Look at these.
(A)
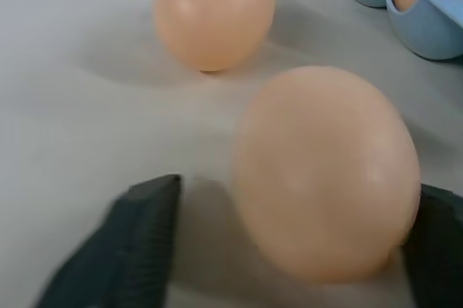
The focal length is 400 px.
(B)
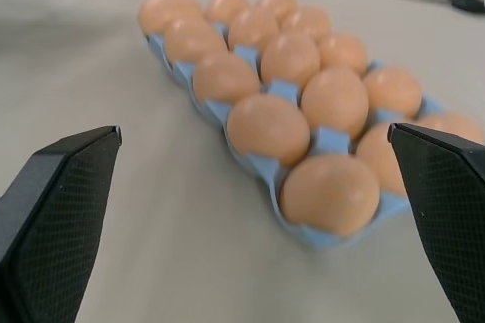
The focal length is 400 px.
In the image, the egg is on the right.
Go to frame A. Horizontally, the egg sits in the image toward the right.
